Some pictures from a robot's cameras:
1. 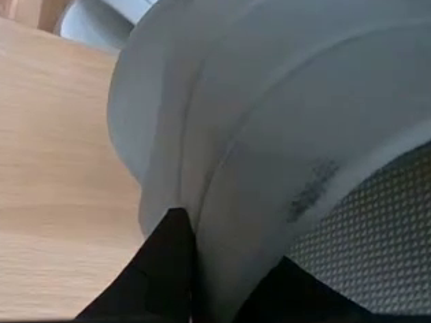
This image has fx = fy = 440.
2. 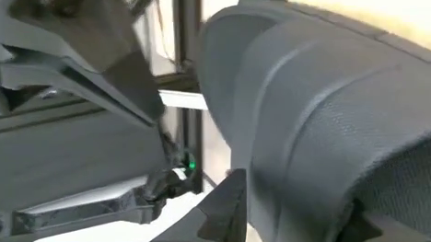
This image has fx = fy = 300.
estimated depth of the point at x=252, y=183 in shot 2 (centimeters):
11
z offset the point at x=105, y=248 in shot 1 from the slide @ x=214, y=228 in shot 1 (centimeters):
14
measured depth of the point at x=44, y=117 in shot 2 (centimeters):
44
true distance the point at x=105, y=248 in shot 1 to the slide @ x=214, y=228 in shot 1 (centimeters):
16
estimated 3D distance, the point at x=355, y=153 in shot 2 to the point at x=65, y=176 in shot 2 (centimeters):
314
